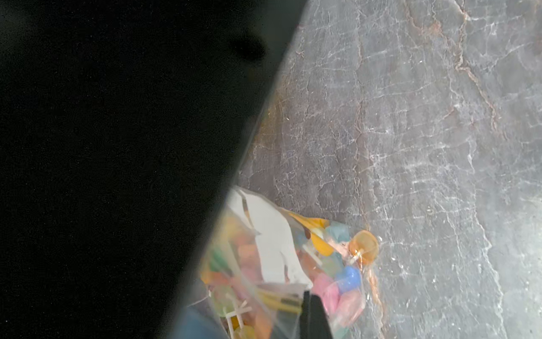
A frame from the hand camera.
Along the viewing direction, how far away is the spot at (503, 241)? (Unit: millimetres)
Maybe 190 millimetres.
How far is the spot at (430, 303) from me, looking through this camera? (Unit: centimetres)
It's roughly 20.3 centimetres from the lens.
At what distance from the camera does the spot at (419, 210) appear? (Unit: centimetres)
That's 21.9 centimetres.
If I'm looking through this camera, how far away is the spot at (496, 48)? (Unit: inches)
I'd estimate 8.6 inches.
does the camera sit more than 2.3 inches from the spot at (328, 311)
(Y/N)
Y
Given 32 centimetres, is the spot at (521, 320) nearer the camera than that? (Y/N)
Y
